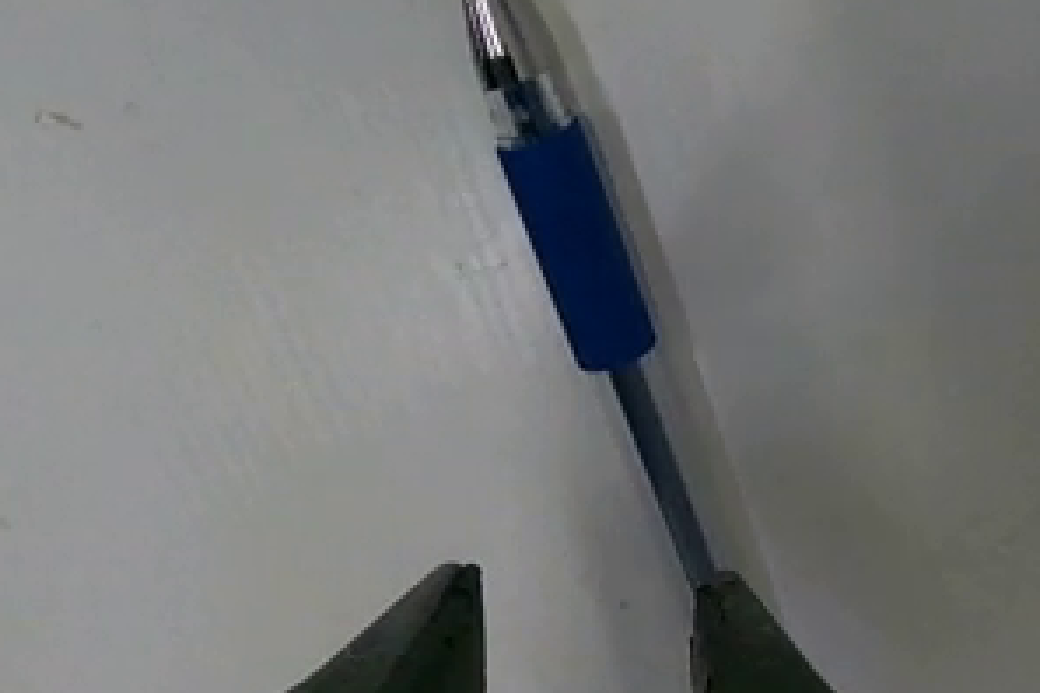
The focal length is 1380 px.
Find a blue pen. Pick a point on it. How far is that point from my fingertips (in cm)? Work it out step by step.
Where the fingertips would meet: at (582, 597), depth ≈ 14.9 cm
Blue pen: at (548, 152), depth ≈ 15.6 cm
Forward = object depth − fingertip depth = 15.6 − 14.9 = 0.7 cm
Right of the fingertips ≈ -0.4 cm
Down from the fingertips ≈ -4.9 cm
Straight-line distance = √(forward² + right² + down²) = √(0.7² + (-0.4)² + (-4.9)²) = 5.0 cm
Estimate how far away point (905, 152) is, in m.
0.15
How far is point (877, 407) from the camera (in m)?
0.17
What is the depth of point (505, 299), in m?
0.17
